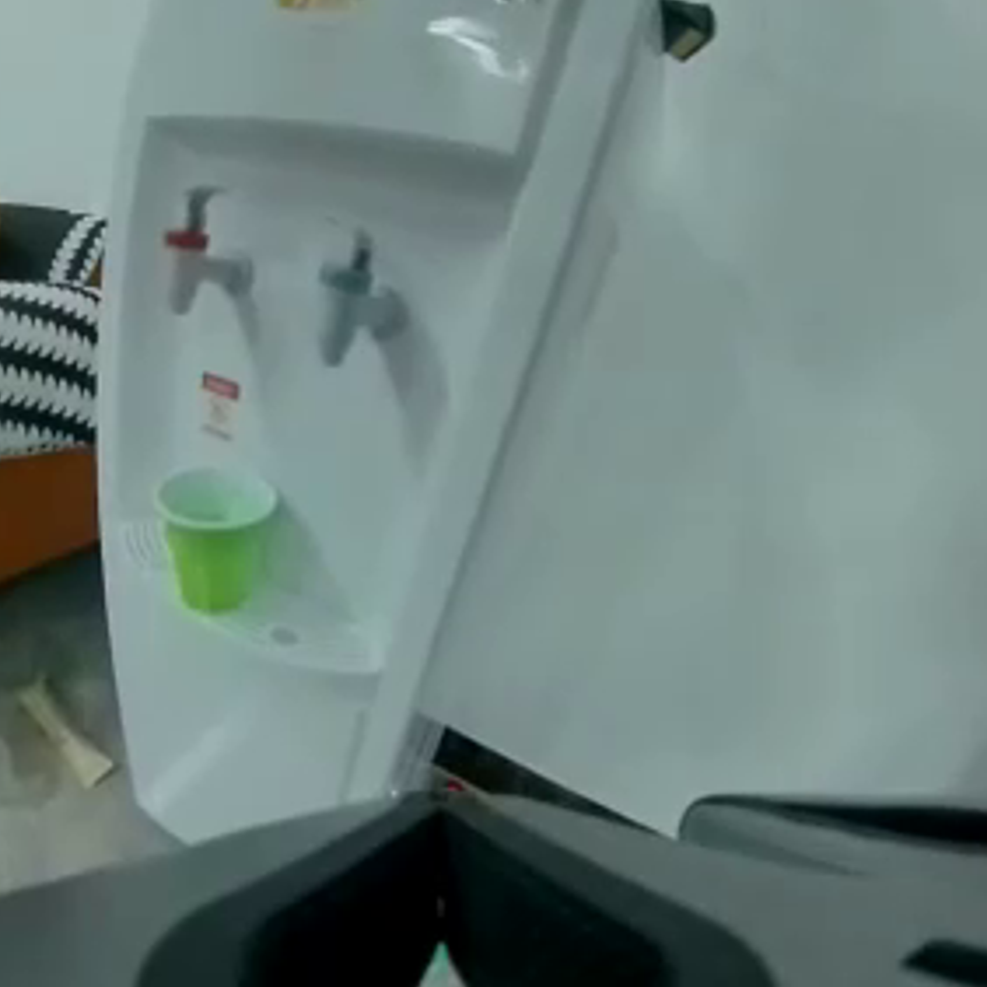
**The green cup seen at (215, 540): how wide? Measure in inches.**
Close to 2.3 inches.

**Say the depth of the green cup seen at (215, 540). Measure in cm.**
29.0 centimeters, roughly.

